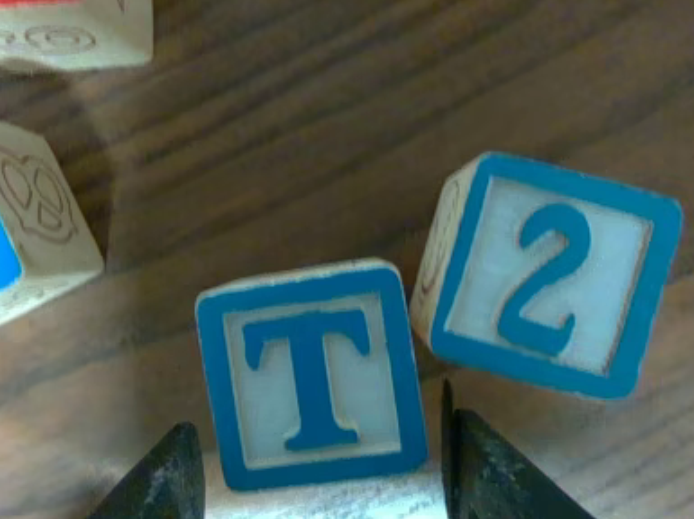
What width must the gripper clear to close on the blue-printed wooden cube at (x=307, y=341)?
It measures about 0.029 meters.
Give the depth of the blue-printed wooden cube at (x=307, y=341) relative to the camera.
I'd say 0.083 meters.
